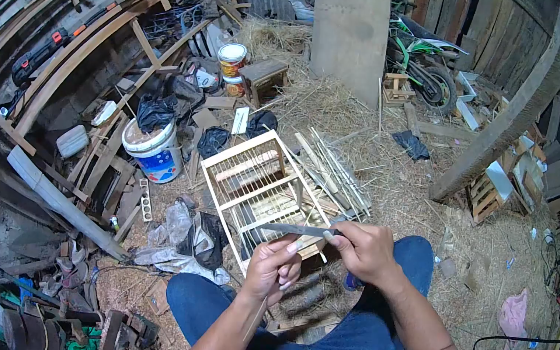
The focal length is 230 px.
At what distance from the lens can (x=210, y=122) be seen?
4.595 feet

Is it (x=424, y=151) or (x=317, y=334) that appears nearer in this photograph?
(x=317, y=334)

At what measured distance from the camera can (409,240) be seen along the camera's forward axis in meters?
0.48

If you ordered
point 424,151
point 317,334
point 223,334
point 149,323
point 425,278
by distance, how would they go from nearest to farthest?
point 223,334 < point 425,278 < point 317,334 < point 149,323 < point 424,151

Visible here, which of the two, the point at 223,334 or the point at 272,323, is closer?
the point at 223,334

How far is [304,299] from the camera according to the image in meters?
0.87

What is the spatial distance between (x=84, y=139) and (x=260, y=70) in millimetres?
1064

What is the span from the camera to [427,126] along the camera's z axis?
1.30 metres

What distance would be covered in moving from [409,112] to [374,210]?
788mm

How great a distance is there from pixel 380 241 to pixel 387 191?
2.884 feet

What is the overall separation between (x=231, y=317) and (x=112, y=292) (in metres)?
0.93

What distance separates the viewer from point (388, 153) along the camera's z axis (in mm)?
1213

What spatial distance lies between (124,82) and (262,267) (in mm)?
1360

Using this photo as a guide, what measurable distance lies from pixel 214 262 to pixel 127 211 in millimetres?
668

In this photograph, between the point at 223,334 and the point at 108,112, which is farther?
the point at 108,112

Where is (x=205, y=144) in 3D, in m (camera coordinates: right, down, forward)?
(-0.444, -0.185, 1.299)

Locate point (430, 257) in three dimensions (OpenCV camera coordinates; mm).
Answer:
(384, 197, 453)

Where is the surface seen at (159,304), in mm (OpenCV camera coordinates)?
(-562, 595, 826)

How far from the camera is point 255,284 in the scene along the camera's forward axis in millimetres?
310

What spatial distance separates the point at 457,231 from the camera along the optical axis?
906 millimetres

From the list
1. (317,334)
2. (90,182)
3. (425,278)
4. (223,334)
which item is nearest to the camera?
(223,334)

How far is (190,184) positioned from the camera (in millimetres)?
1223

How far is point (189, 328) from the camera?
43.4 cm
